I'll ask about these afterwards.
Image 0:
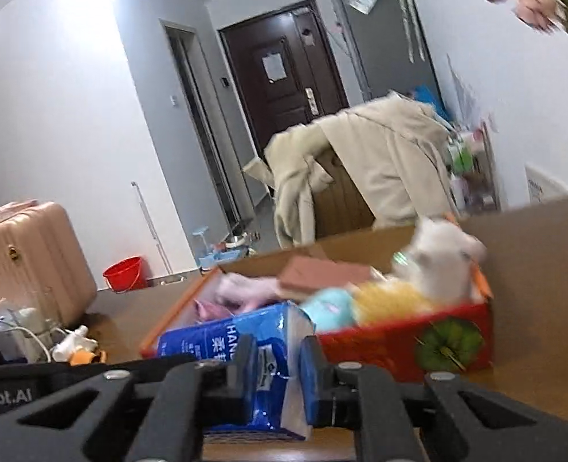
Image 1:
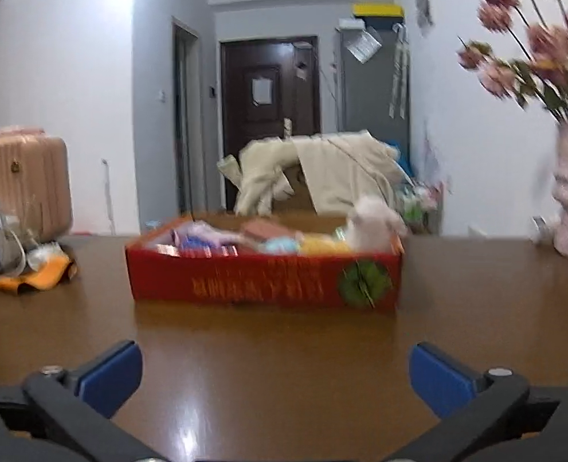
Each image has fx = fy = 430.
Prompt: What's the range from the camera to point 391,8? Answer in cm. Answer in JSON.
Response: {"value_cm": 296.8}

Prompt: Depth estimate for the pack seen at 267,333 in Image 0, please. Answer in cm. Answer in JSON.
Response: {"value_cm": 14.3}

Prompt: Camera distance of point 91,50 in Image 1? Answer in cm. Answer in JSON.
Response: {"value_cm": 274.4}

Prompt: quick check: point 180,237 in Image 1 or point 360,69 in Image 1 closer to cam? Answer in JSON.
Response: {"value": "point 180,237 in Image 1"}

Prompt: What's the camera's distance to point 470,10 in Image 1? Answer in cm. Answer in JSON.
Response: {"value_cm": 138.1}

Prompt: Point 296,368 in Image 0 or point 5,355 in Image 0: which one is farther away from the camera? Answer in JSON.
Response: {"value": "point 5,355 in Image 0"}

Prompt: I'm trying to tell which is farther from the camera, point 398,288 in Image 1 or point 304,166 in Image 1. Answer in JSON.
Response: {"value": "point 304,166 in Image 1"}

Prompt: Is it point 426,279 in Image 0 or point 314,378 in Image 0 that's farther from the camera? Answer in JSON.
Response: {"value": "point 426,279 in Image 0"}

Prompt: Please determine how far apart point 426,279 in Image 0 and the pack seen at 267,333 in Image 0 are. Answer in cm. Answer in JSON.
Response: {"value_cm": 24.2}

